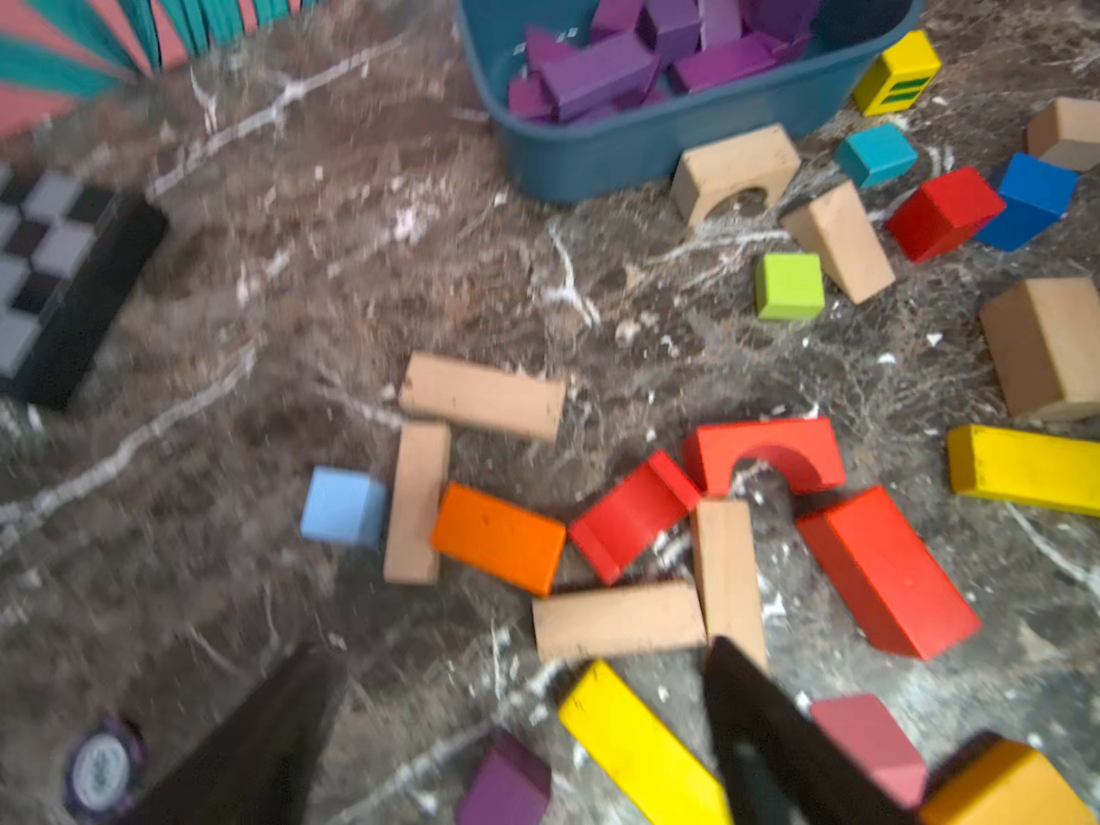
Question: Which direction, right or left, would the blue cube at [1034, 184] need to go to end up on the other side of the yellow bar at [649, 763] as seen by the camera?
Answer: left

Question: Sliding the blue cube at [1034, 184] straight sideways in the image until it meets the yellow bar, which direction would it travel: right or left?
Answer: left

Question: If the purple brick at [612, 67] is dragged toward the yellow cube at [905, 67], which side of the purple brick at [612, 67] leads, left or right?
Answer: right

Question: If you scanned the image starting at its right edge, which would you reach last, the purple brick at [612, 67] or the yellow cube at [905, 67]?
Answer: the purple brick

